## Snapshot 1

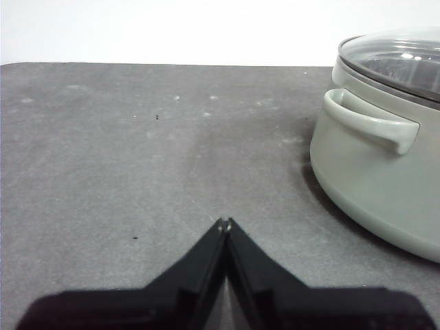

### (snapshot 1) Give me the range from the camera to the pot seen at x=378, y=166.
roughly 23.5 cm

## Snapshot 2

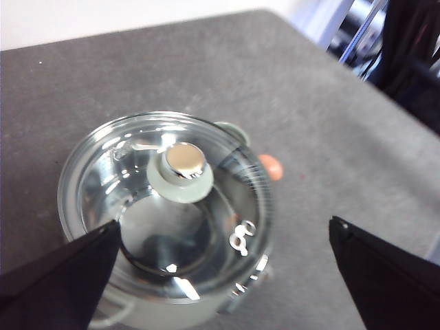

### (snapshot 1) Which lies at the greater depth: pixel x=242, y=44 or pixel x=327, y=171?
pixel x=242, y=44

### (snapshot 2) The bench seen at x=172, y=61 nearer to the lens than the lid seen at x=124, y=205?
no

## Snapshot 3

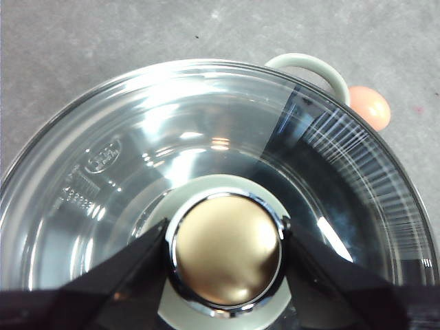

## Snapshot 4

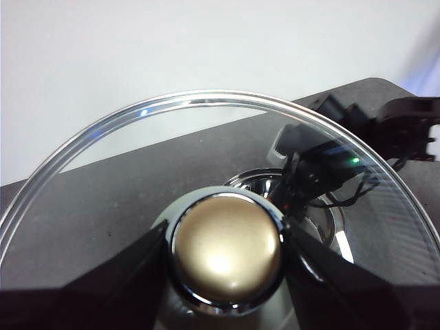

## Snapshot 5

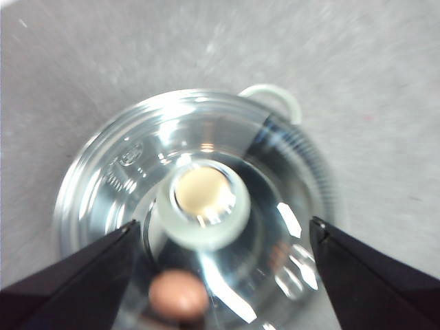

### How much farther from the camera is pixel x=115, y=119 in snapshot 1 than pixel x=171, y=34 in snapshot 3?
8.4 cm

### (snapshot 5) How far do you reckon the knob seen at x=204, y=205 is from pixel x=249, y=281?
roughly 16.7 cm

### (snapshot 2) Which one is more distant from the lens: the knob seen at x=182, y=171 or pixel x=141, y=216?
pixel x=141, y=216

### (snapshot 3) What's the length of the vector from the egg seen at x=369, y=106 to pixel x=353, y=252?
roughly 18.5 cm

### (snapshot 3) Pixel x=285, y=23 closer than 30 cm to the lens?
no

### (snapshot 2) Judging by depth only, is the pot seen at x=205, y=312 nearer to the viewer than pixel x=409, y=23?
yes

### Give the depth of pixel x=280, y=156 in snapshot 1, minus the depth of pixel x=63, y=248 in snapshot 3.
20.9 cm

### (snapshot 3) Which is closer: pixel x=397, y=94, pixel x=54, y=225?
pixel x=54, y=225

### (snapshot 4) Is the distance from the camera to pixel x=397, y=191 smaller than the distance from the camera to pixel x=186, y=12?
yes

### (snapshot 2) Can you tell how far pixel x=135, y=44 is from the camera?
roughly 71.3 cm

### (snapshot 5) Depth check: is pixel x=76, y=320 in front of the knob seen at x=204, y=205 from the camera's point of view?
yes

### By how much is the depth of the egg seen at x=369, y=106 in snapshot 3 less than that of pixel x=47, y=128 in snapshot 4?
42.7 cm

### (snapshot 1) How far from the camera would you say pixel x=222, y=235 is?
roughly 11.1 cm

